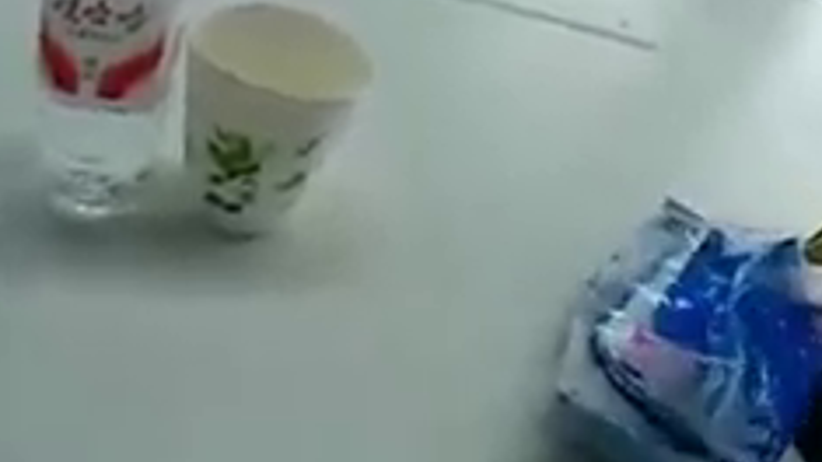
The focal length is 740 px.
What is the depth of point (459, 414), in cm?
28.2
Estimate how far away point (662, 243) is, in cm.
40.0
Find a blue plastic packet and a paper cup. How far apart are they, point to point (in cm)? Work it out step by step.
Blue plastic packet: at (708, 337), depth: about 31.4 cm
Paper cup: at (257, 54), depth: about 29.8 cm
Difference across the image: about 23.2 cm
Depth difference = 31.4 - 29.8 = 1.6 cm
Total distance = sqrt(difference across the image^2 + depth difference^2) = sqrt(23.2^2 + 1.6^2) = 23.3 cm
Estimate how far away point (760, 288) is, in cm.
33.9
